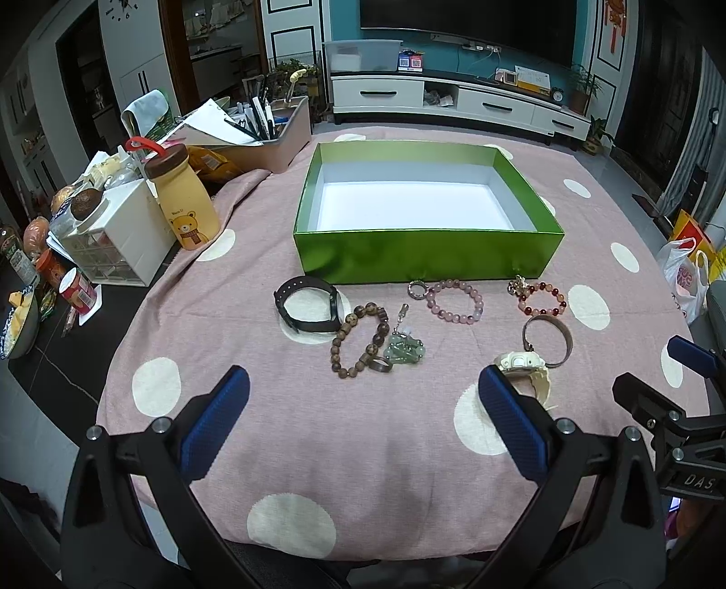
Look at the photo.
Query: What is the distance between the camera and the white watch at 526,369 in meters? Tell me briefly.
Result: About 0.194m from the camera.
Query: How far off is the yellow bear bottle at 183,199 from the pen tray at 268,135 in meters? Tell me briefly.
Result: It's about 0.216m.
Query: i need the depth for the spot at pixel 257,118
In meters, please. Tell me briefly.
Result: Somewhere near 0.410m.
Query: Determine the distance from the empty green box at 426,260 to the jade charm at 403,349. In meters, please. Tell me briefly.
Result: Approximately 0.088m.
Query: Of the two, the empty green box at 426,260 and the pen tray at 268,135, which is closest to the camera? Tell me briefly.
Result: It looks like the empty green box is nearer.
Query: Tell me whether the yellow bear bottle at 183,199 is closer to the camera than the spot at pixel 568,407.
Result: No.
